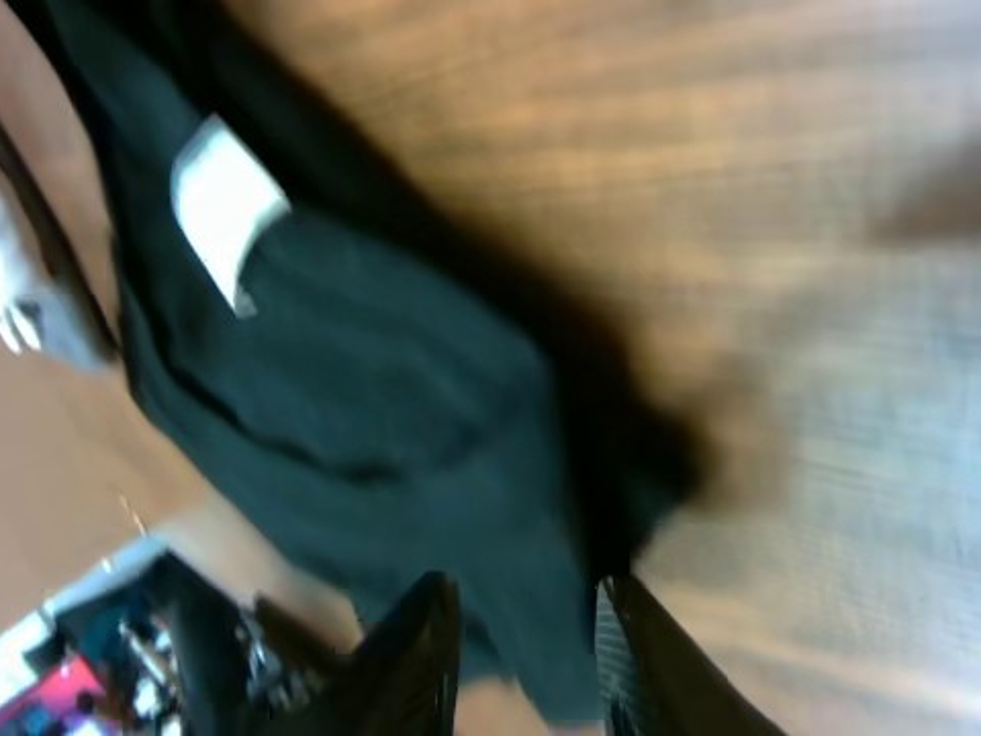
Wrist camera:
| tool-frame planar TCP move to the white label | Left by 7.1 cm; up by 4.1 cm |
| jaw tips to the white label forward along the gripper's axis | 8.7 cm |
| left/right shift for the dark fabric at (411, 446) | Left by 2.8 cm |
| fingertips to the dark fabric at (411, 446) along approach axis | 6.7 cm |
